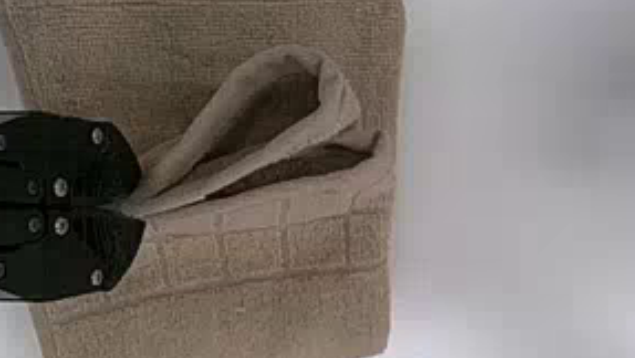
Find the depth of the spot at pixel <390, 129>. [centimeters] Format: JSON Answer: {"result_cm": 26.3}
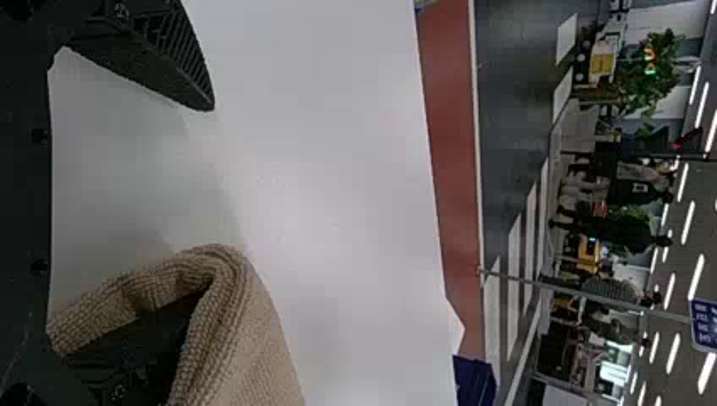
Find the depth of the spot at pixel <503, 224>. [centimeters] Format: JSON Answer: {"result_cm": 379.7}
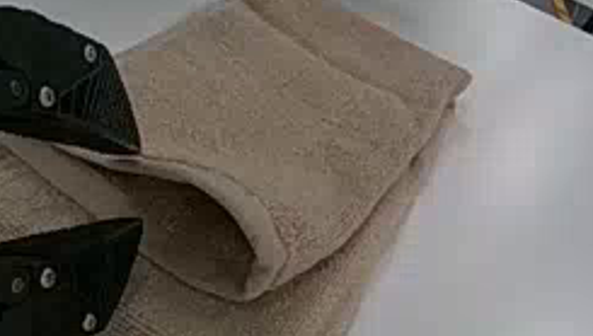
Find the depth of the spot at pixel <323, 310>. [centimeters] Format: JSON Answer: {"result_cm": 21.2}
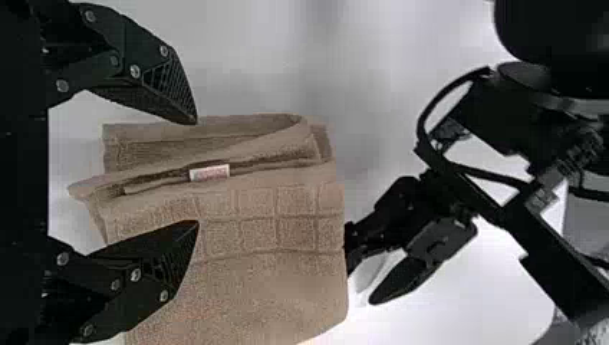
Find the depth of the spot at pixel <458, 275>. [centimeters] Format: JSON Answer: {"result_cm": 45.4}
